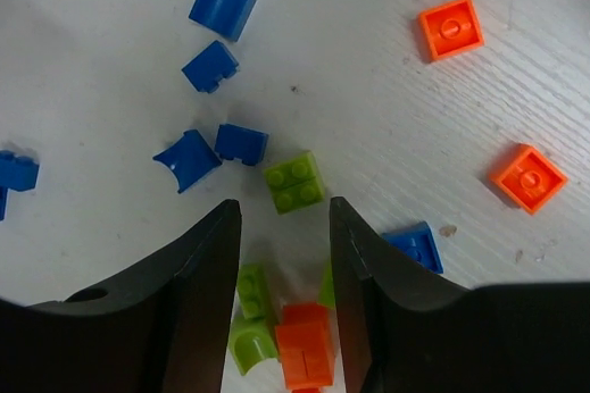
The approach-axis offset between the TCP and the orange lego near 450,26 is 3.6 centimetres.
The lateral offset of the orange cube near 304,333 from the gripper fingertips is 0.6 centimetres right.
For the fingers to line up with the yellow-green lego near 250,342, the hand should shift 1.2 centimetres left.
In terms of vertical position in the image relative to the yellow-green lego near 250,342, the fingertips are further up.
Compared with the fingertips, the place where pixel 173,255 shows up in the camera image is lower.
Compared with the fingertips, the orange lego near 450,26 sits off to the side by 5.2 centimetres right.
